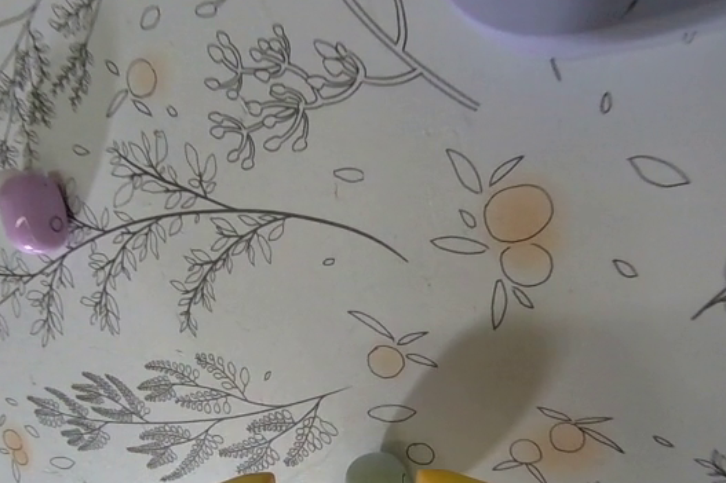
<question>If the lilac earbud at [33, 211] were dragged vertically to the bottom of the photo, would the bottom-left quarter contain it? Answer in JSON.</question>
<answer>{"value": "yes"}</answer>
<question>If the camera panned left, would the lilac earbud at [33, 211]'s distance from the centre of the view grow? Answer in JSON.</question>
<answer>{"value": "no"}</answer>
